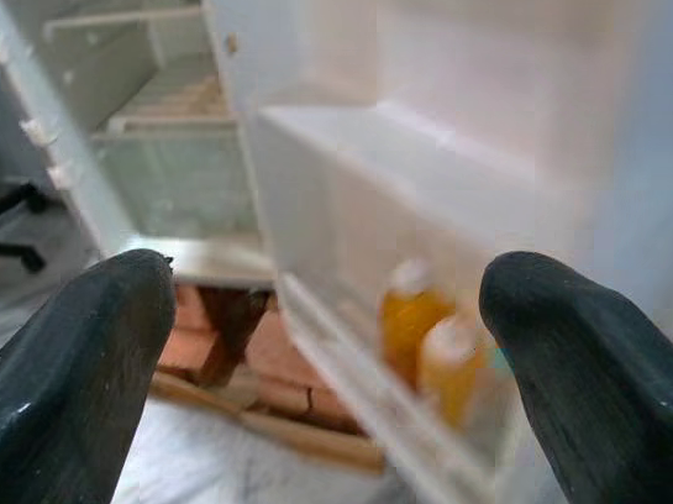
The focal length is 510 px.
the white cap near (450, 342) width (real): 4.3 cm.
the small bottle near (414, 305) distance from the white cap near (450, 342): 5.1 cm.
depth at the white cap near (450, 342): 43.4 cm.
